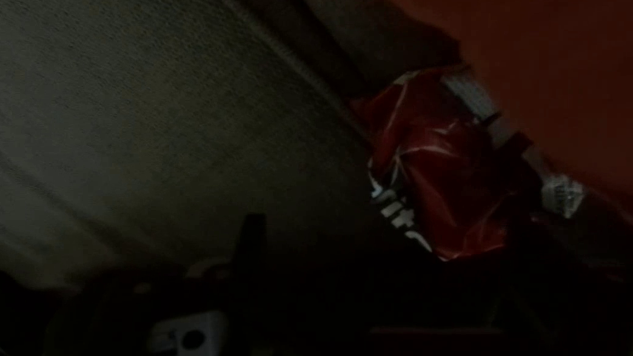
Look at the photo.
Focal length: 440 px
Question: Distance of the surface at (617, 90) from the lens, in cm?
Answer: 9.6 cm

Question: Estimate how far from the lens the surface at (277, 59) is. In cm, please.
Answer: 24.6 cm

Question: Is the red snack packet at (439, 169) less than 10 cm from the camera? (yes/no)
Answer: no

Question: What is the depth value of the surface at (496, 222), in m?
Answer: 0.184 m

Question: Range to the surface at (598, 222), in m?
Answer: 0.254 m

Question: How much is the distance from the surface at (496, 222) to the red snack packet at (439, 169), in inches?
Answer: 1.3 in

